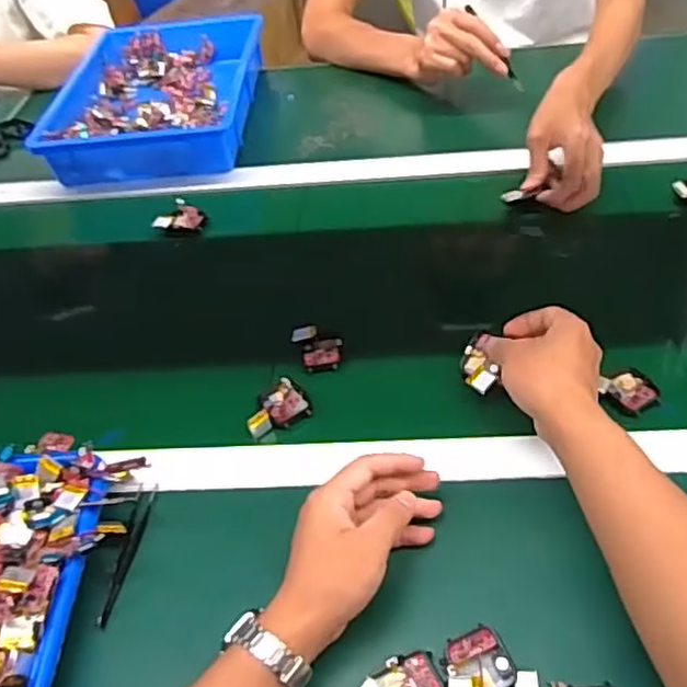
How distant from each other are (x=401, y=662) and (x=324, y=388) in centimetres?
25.0

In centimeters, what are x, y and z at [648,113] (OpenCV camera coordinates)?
(87.8, -65.5, 201.2)

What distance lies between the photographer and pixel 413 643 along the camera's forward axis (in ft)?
1.468

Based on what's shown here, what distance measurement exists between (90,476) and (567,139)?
1.817 feet

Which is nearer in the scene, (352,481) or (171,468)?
(352,481)

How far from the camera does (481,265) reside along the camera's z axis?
1376 mm

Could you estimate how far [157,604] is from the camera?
1.671 feet

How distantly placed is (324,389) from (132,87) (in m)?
0.656

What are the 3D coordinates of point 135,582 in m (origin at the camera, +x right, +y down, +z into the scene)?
(-0.150, 0.175, 0.511)

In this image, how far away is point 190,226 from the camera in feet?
2.653

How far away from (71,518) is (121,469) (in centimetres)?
4.8

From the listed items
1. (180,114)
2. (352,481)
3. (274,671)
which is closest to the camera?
(274,671)

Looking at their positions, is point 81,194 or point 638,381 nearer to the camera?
point 638,381

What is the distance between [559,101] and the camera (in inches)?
29.46

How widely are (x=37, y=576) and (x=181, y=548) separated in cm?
10.4

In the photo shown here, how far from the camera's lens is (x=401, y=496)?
1.529ft

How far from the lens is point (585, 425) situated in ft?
1.447

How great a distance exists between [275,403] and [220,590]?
0.509ft

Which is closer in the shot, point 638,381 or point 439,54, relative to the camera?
point 638,381

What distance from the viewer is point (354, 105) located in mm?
985

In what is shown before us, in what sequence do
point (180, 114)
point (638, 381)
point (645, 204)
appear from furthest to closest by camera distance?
point (180, 114) > point (645, 204) > point (638, 381)

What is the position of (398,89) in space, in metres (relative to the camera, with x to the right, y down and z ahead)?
(0.082, -0.357, 1.034)

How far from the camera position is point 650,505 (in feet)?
1.258
